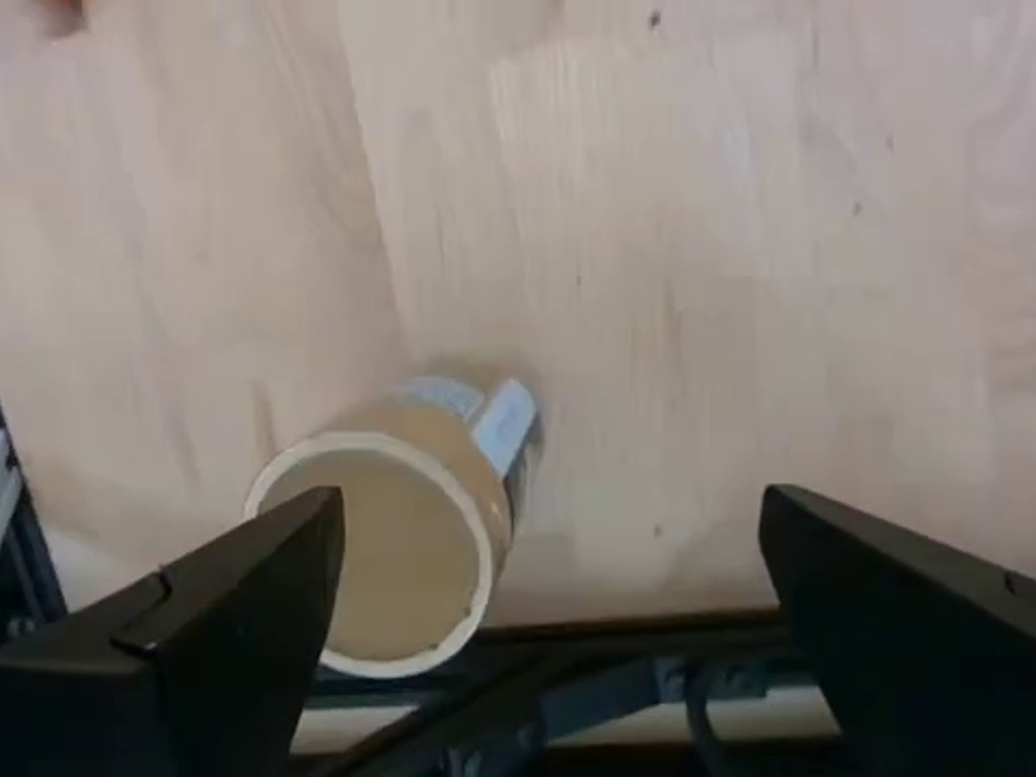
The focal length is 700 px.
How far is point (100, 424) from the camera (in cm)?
28.5
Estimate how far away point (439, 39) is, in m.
0.226
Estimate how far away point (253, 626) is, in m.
0.075
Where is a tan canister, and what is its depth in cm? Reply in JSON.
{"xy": [424, 454], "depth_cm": 14.1}
